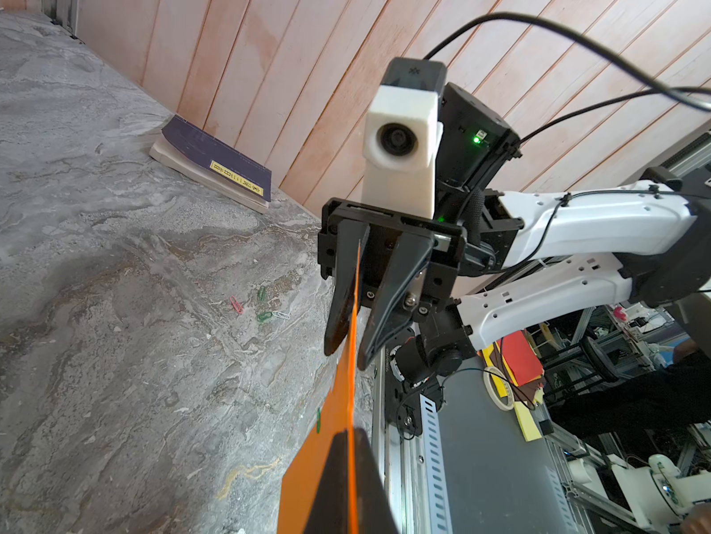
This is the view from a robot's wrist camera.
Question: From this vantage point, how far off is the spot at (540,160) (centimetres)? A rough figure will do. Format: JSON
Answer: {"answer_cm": 60}

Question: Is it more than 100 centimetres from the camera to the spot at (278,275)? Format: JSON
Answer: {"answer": false}

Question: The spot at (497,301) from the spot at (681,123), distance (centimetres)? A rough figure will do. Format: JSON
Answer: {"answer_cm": 50}

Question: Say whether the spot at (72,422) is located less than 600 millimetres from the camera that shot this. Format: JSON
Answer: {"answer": true}

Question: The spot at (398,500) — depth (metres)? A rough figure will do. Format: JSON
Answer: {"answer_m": 0.37}

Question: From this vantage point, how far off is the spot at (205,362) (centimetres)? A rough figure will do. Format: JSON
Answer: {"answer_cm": 32}

